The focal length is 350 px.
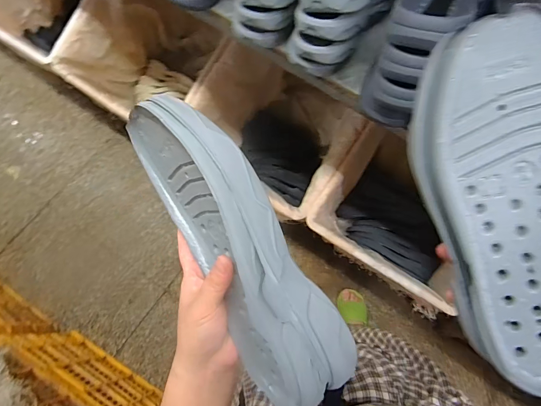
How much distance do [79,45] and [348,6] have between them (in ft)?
3.45

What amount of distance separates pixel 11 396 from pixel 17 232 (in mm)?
967

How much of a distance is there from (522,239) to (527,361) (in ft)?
0.31

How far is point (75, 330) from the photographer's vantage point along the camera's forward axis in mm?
1340

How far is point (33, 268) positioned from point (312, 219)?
3.845 ft

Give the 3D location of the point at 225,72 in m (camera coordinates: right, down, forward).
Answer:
(-0.129, -0.385, 1.057)

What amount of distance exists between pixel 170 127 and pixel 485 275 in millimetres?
267

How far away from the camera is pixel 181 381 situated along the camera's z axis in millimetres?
315

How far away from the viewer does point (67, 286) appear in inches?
55.15

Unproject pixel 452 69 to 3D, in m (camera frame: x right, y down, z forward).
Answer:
(0.141, -0.103, 0.265)

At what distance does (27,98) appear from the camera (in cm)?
170.4

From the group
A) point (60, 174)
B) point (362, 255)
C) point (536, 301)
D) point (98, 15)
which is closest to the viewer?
point (536, 301)

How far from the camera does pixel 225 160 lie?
0.26 m

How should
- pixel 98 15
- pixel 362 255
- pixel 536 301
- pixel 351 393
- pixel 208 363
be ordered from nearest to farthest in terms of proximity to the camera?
pixel 536 301 < pixel 208 363 < pixel 351 393 < pixel 362 255 < pixel 98 15

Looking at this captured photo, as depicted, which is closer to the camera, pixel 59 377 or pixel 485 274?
pixel 485 274

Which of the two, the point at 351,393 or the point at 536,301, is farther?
the point at 351,393

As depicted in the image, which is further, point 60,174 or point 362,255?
point 60,174

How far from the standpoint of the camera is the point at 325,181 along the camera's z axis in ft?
3.11

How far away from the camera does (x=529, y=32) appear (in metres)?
0.24

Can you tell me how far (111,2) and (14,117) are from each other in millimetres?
880

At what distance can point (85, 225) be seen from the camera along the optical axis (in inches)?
59.47

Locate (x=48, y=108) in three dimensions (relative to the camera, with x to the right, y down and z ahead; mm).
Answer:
(-1007, -429, 1691)

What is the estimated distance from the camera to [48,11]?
1.53 m
